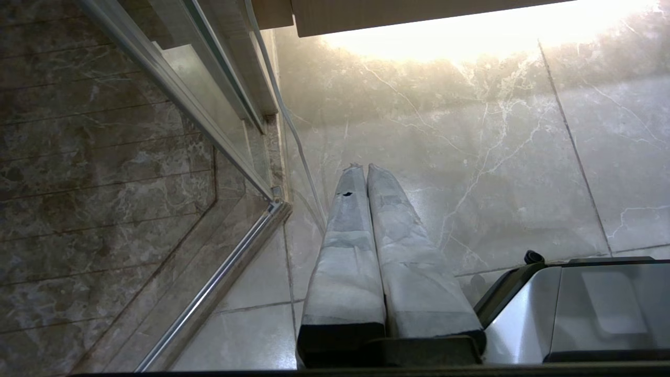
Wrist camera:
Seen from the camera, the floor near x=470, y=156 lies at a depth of 55.7 cm.
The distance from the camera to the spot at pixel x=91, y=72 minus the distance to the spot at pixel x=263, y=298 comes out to 8.4 cm.
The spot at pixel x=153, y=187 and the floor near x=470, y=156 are 51.1 cm apart.
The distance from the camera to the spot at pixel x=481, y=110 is 57.5 cm.
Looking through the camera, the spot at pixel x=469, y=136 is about 56.6 cm away.
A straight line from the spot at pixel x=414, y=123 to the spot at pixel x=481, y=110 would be 11.8 cm long.
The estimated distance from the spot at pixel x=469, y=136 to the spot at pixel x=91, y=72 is 65.8 cm.
